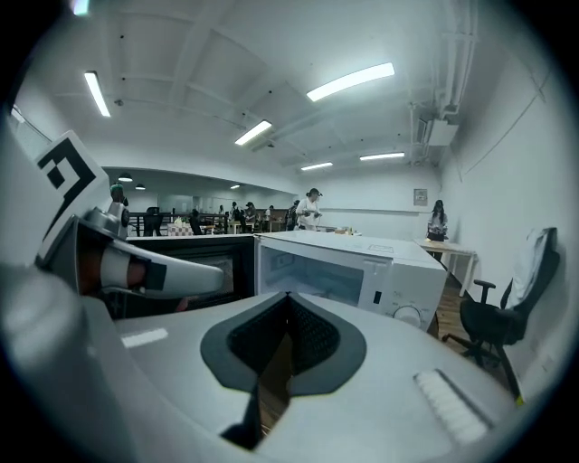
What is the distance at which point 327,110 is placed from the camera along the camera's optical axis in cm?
244.6

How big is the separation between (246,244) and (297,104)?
3535 millimetres

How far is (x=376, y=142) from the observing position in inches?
124.93

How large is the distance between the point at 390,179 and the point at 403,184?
44.8cm

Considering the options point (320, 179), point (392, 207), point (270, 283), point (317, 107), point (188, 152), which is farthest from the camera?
point (320, 179)

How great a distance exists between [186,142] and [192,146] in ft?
0.636

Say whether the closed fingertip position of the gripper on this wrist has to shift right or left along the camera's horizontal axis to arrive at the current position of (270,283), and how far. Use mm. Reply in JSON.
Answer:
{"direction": "left", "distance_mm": 62}

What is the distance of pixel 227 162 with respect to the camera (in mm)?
3939

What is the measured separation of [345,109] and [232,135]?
3.396 metres

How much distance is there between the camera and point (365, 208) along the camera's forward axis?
4373 mm

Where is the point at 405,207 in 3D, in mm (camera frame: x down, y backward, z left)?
(-621, -3548, -3613)

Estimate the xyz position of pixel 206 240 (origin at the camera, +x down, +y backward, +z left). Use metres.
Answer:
(0.033, -0.297, 0.201)

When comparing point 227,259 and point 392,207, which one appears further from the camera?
point 392,207

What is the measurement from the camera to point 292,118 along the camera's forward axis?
115.53 inches

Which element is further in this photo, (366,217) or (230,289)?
(366,217)

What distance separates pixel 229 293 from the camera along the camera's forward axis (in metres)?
0.355

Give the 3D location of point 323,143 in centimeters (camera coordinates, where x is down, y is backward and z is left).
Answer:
(-262.1, -382.6, -101.5)

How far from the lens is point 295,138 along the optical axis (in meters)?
3.740

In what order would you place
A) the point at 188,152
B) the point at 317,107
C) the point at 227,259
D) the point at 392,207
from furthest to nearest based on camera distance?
the point at 392,207 > the point at 188,152 > the point at 317,107 > the point at 227,259

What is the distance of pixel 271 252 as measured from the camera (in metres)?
0.432

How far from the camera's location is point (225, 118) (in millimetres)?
2924

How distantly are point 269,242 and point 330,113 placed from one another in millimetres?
3497

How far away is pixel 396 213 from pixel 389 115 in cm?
289.8

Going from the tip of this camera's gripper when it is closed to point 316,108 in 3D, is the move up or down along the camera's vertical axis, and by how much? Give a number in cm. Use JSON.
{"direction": "up", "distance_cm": 276.1}

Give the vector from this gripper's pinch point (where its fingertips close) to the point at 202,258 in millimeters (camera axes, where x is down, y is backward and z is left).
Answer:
(23, -193, 211)

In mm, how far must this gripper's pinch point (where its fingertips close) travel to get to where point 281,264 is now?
398

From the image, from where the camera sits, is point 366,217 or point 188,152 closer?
point 188,152
